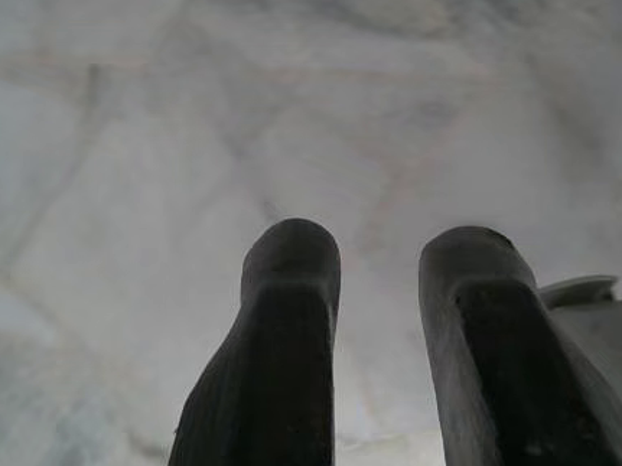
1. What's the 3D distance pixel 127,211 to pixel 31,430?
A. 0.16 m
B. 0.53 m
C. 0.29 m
C. 0.29 m
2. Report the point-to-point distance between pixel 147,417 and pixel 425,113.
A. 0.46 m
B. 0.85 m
A. 0.46 m
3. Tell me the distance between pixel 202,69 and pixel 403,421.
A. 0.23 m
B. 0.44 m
B. 0.44 m
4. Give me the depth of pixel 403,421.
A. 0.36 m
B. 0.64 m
B. 0.64 m
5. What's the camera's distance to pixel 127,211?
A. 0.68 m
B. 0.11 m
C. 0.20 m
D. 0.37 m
A. 0.68 m
